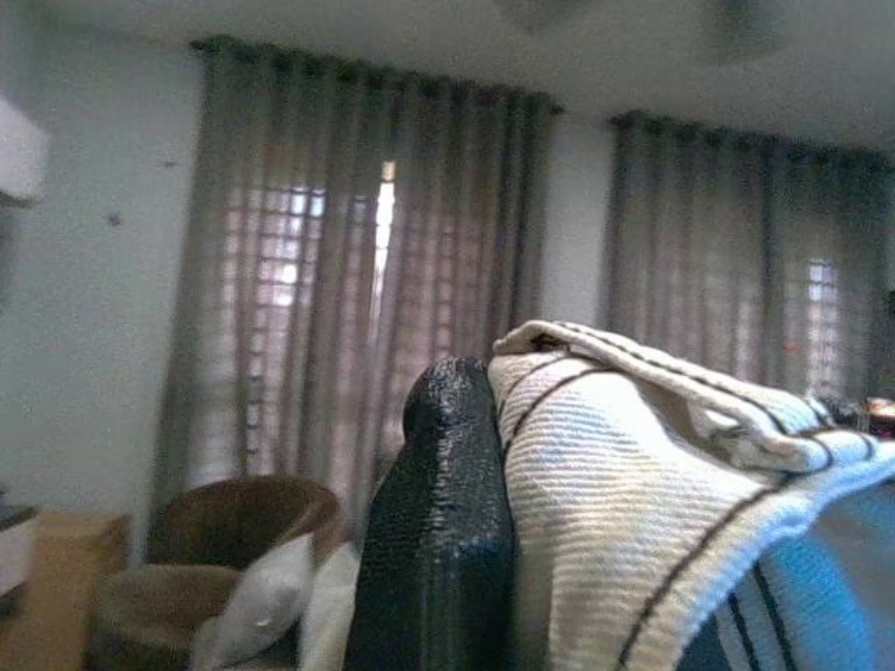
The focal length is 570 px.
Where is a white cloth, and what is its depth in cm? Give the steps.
Pixel: (645, 503)
Edge pixels: (509, 496), (842, 496)
Size in the image = 842 - 509 = 333 px
Physical size ≈ 3.7 cm
Distance = focal length * physical size / size in the image = 570 * 3.7 / 333 = 6.3 cm
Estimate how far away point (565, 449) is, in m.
0.068
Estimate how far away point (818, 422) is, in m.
0.069
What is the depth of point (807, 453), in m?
0.065
